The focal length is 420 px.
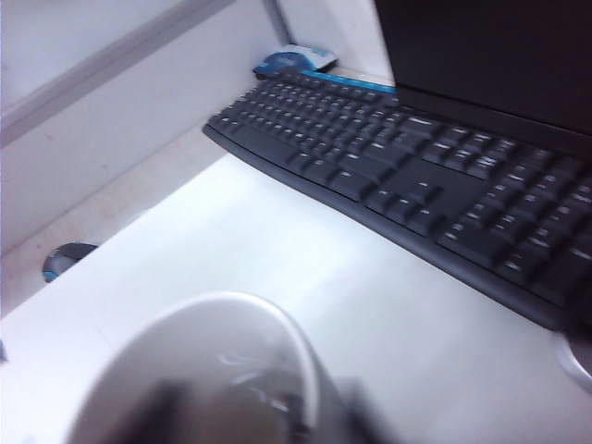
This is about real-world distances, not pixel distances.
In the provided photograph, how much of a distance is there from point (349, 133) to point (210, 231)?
15.5 cm

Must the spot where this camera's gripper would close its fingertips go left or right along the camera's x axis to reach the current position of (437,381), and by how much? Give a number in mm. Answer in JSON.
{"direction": "right", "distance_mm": 80}

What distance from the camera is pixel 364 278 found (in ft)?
0.934

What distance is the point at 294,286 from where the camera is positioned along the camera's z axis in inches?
11.97

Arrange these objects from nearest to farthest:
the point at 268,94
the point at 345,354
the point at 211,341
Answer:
1. the point at 211,341
2. the point at 345,354
3. the point at 268,94

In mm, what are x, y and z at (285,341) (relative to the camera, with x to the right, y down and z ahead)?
(-5, 39, 134)

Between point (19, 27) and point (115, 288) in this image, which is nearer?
point (115, 288)

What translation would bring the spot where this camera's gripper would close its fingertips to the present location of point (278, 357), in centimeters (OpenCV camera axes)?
(0.1, 1.0, 5.1)

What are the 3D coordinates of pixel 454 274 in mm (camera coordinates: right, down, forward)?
(89, 31, 244)

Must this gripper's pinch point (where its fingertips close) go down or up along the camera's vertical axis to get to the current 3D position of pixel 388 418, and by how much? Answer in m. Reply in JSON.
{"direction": "down", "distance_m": 0.065}

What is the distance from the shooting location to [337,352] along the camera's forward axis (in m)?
0.254

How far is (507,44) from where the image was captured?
0.176 m

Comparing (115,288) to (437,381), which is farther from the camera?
(115,288)

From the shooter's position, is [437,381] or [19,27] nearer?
[437,381]

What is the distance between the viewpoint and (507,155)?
0.278 meters

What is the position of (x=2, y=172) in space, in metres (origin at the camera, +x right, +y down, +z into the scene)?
(-0.421, -0.068, 0.594)

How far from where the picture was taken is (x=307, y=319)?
0.916ft

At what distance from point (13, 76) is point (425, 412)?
64.8 cm

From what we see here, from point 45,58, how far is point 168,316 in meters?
0.588

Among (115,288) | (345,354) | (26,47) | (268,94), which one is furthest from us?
(26,47)

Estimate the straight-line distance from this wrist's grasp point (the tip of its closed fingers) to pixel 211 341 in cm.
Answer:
6.9

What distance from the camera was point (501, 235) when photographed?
0.773 ft

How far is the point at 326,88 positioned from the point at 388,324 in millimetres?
286

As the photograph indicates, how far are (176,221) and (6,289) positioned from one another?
306 mm

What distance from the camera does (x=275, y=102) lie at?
476 mm

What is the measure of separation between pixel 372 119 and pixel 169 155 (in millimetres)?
395

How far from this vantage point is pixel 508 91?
0.627 ft
